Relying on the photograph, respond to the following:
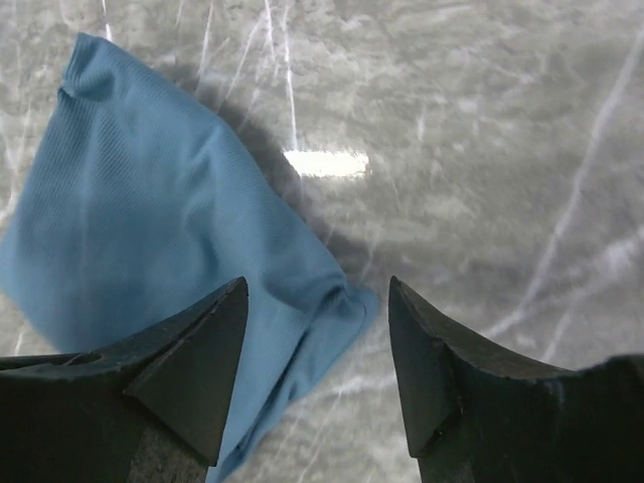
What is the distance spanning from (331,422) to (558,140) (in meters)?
0.187

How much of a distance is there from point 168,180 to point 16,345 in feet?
0.633

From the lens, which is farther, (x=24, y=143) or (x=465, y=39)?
(x=24, y=143)

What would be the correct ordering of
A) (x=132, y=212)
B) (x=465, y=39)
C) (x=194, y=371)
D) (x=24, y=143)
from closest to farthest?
(x=194, y=371), (x=465, y=39), (x=132, y=212), (x=24, y=143)

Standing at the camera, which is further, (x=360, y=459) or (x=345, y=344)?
(x=360, y=459)

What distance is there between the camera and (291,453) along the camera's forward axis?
0.235 m

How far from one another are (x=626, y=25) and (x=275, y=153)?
0.166 m

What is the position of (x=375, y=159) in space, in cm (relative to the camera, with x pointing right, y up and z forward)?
(2.3, 4.0, 19.8)

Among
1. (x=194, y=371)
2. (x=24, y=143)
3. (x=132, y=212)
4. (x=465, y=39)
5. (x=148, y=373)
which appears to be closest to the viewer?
(x=148, y=373)

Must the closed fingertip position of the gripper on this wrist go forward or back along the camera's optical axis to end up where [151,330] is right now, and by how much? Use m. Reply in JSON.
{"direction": "back", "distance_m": 0.053}

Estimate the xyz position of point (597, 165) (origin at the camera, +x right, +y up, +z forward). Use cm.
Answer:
(11.9, 3.3, 17.4)

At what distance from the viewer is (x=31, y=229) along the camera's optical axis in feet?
0.719

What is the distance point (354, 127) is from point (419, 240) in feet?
0.214

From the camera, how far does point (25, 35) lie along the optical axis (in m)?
0.238

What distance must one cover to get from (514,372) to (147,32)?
0.802ft

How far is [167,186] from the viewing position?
199 millimetres

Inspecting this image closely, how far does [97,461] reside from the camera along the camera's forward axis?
2.39 inches

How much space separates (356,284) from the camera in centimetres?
20.9

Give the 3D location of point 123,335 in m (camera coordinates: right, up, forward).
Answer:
(-0.121, -0.056, 0.230)

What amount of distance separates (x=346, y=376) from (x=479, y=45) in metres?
0.179

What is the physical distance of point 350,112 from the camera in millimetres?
197

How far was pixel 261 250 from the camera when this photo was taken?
0.173 m

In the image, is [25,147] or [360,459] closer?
[360,459]

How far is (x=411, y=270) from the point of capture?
202mm

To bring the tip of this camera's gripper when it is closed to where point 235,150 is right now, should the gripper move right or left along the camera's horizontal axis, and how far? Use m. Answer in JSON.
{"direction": "left", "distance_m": 0.037}

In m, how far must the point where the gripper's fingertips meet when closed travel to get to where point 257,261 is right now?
0.037

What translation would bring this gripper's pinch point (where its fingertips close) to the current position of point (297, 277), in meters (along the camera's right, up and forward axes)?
(-0.009, 0.002, 0.026)
